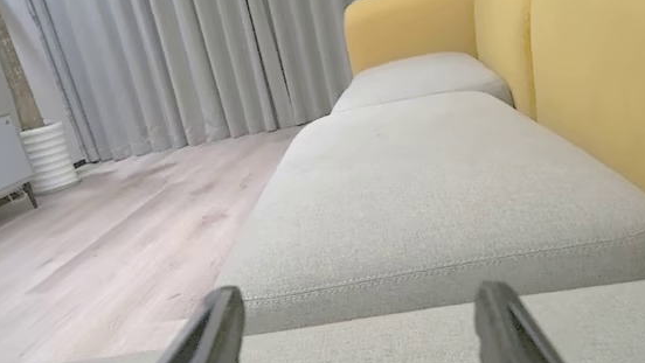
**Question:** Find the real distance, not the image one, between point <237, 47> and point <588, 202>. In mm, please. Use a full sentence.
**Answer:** In the real scene, point <237, 47> and point <588, 202> are separated by 3286 millimetres, point to point.

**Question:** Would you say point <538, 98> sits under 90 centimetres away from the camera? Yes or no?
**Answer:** no

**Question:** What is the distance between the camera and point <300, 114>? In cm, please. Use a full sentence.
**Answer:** The camera sees point <300, 114> at a depth of 377 centimetres.

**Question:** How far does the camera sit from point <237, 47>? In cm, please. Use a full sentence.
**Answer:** In camera coordinates, point <237, 47> has a depth of 372 centimetres.

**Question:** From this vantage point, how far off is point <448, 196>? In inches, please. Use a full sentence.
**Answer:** Seen from the camera, point <448, 196> lies at a depth of 28 inches.

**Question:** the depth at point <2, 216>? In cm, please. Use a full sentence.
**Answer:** Seen from the camera, point <2, 216> lies at a depth of 295 centimetres.

